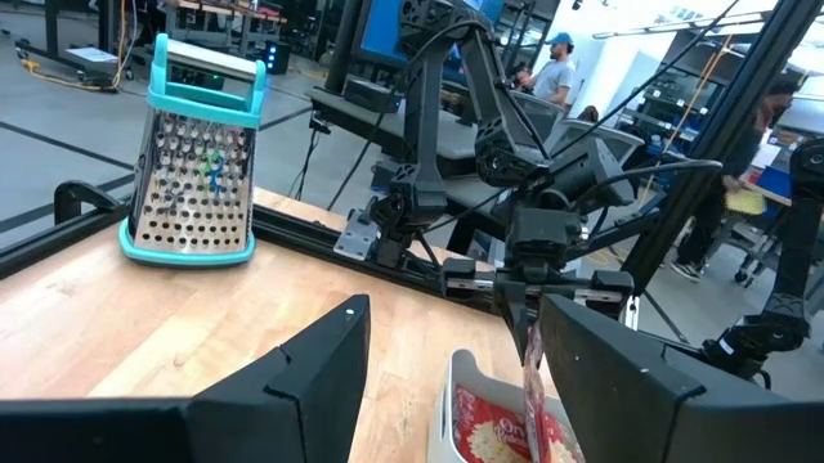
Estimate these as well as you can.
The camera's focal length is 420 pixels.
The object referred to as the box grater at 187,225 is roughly 249 millimeters long.
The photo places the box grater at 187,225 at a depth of 491 millimeters.
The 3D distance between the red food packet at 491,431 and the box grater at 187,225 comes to 405 millimeters.
